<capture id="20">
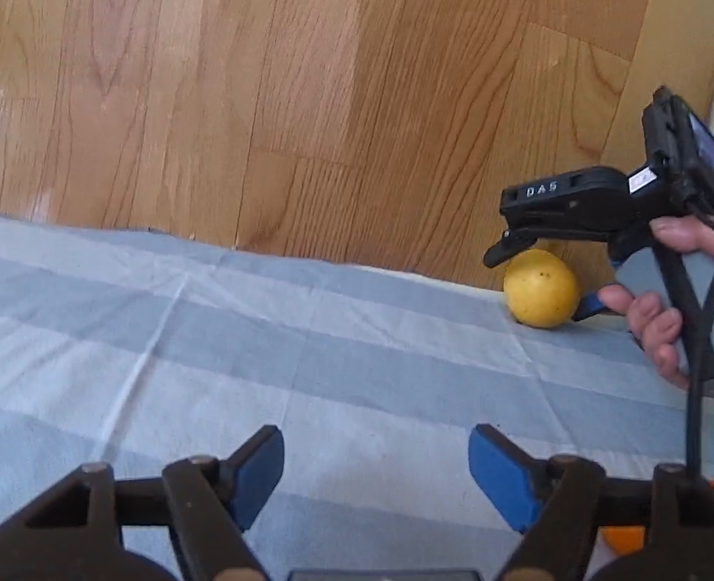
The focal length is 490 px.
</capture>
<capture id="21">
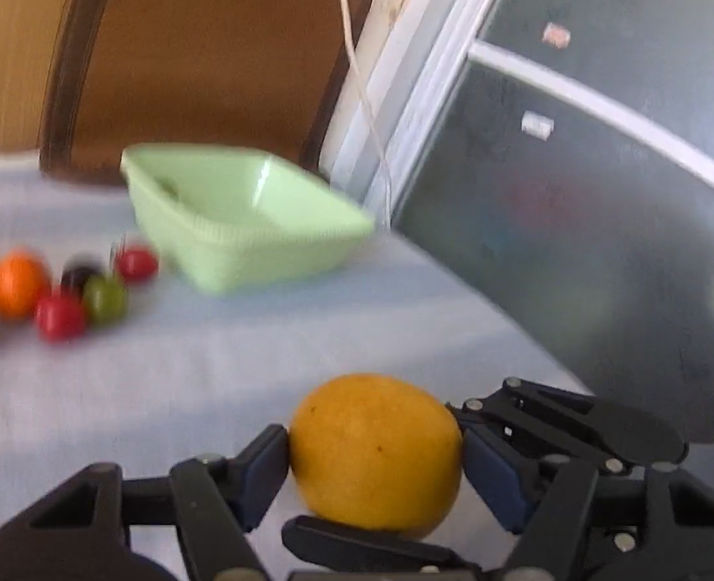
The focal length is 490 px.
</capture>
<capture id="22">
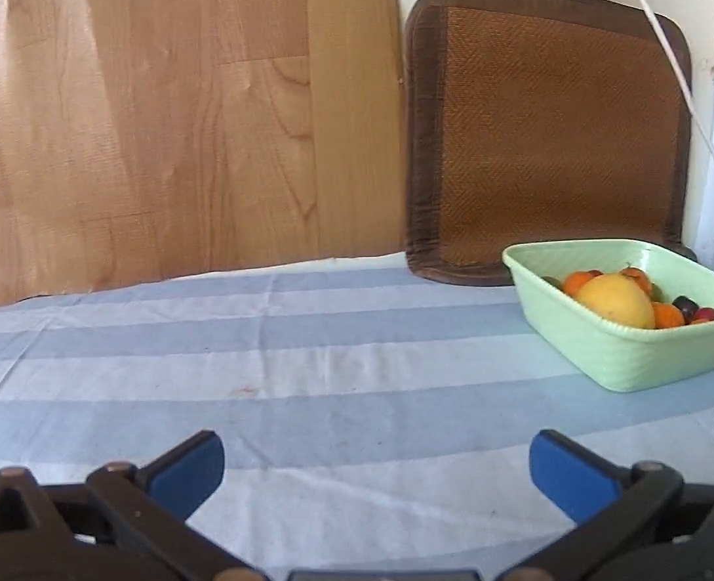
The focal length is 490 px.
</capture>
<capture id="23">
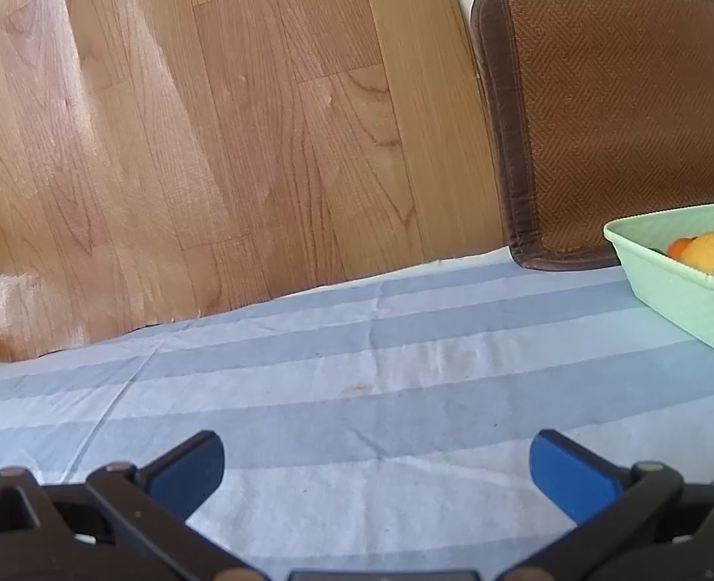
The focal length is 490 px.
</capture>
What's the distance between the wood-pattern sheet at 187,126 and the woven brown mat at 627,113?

about 46.6cm

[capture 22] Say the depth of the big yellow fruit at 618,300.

about 27.6cm

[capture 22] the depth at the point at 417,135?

about 47.1cm

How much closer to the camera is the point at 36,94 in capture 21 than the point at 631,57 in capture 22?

6.0cm

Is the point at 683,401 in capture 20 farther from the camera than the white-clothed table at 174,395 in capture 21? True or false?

true

